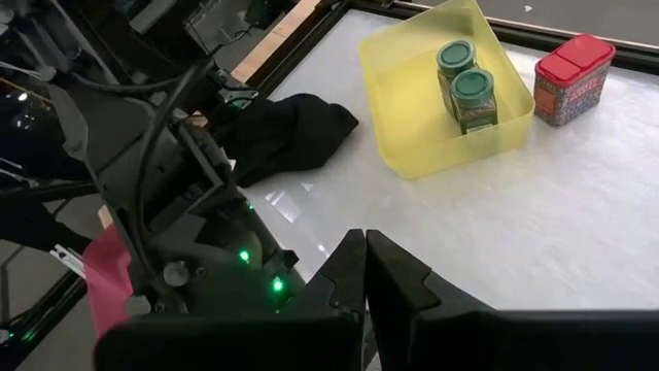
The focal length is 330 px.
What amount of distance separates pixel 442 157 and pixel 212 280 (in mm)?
332

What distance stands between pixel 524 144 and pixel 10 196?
2.446 ft

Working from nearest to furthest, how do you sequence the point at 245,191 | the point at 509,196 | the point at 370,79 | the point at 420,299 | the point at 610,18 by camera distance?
the point at 420,299, the point at 509,196, the point at 370,79, the point at 245,191, the point at 610,18

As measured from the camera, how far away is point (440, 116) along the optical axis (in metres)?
0.493

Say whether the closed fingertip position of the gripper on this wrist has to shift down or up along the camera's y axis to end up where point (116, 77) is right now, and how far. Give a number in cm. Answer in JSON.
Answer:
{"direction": "up", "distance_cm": 10.0}

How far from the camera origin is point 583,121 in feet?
1.327

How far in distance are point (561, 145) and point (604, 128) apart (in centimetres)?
4.9

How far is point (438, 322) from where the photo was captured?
0.051 metres

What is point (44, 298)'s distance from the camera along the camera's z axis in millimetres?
663

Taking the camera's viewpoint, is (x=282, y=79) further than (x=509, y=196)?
Yes

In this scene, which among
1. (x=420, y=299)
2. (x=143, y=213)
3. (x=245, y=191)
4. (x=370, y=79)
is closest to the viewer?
(x=420, y=299)

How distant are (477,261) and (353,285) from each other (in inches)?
14.06

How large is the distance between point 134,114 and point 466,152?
357 millimetres

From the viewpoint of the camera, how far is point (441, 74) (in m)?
0.413

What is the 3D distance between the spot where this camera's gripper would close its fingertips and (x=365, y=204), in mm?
371

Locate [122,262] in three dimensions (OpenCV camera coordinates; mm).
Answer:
(-415, 146, 643)

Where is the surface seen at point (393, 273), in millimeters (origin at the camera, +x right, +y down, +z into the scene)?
(13, 19, 74)

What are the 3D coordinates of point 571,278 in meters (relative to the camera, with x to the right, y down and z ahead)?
(0.240, 0.093, 0.336)

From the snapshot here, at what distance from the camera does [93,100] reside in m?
0.241

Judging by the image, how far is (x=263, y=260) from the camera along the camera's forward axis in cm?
24.8

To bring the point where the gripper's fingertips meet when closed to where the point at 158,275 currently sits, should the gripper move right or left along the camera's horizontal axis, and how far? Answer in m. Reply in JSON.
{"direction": "left", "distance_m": 0.097}

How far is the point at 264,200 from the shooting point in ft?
1.856

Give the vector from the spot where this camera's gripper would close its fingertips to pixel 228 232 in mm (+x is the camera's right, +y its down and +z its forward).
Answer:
(-77, 9, 98)

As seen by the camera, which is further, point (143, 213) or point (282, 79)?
point (282, 79)

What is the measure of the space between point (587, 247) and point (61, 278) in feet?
2.940

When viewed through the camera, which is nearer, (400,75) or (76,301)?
(400,75)

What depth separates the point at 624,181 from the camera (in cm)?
35.6
